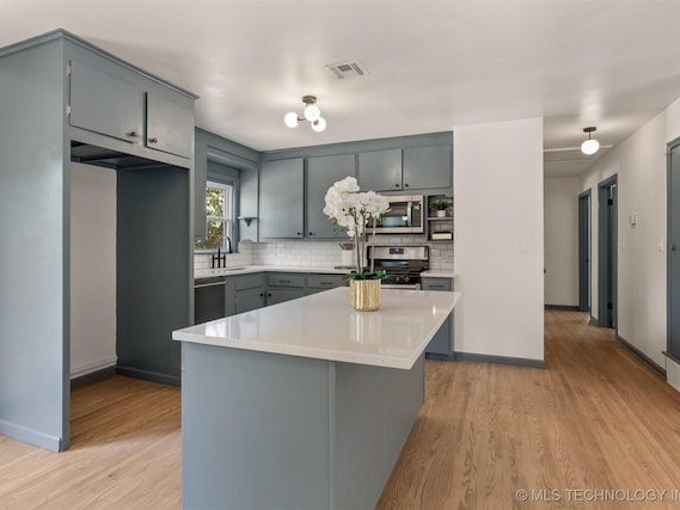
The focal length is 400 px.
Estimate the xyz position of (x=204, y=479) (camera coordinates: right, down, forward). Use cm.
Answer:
(-54, 89, 160)

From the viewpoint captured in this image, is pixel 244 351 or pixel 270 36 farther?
pixel 270 36

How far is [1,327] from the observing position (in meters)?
2.57

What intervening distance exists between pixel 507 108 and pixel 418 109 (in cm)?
78

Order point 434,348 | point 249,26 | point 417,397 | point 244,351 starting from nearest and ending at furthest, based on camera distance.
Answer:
point 244,351, point 249,26, point 417,397, point 434,348

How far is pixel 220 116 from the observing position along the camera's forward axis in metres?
3.77

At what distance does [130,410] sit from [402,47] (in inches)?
122

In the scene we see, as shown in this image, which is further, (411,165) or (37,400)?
(411,165)

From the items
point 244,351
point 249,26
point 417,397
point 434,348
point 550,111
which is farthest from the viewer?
point 434,348

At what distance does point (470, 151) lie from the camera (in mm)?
4022

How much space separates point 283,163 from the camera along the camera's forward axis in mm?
5072

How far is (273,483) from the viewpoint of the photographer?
1461mm

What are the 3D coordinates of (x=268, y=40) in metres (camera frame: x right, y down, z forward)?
(-0.42, -1.26, 2.34)

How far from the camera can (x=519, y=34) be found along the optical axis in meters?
2.22

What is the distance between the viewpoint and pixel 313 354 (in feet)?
4.22

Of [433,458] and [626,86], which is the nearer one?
[433,458]

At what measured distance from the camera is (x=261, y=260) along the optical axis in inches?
224

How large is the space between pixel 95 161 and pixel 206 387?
2.76 metres

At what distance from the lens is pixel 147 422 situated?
2747 mm

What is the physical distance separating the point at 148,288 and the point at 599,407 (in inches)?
146

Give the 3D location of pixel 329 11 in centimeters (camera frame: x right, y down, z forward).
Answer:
(-5, -125, 204)

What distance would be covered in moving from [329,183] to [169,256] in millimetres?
2110

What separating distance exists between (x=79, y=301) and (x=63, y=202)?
147cm
